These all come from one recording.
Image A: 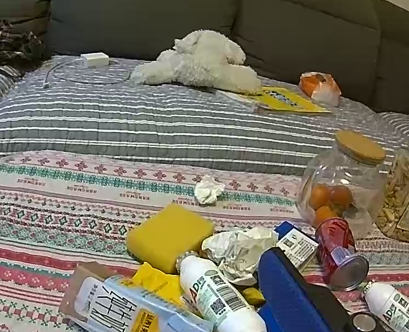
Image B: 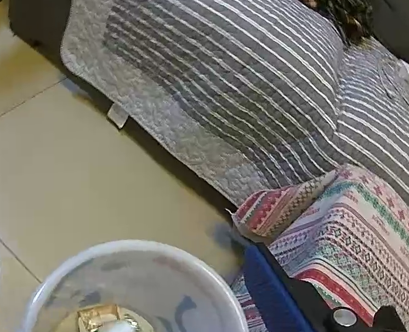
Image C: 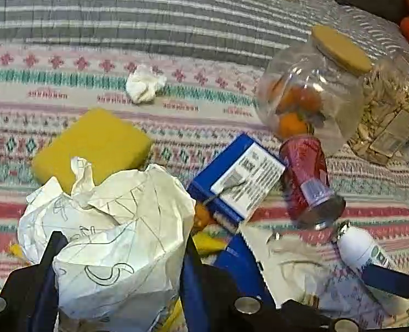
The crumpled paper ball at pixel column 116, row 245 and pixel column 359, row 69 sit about 33.3 centimetres from each other.
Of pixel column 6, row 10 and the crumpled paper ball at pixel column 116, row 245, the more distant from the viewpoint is pixel column 6, row 10.
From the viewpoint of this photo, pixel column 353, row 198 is 38.5 centimetres away.
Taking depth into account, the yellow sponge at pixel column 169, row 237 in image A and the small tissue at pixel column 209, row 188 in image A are 13.6 centimetres apart.
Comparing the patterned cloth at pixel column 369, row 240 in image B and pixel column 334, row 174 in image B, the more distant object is pixel column 334, row 174 in image B.
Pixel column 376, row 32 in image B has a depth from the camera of 79.7 centimetres.
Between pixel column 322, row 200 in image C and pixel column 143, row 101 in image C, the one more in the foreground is pixel column 322, row 200 in image C.
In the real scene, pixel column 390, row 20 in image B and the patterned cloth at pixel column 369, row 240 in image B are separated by 68.7 centimetres, point to point.
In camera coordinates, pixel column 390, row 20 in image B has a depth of 77.3 centimetres.
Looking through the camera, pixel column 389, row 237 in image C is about 36.8 centimetres away.
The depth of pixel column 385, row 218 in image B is 42.9 centimetres.
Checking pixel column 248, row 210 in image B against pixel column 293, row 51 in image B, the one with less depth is pixel column 293, row 51 in image B.
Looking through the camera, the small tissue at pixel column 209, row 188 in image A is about 47.0 centimetres away.
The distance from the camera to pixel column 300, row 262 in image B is 38.2 centimetres.
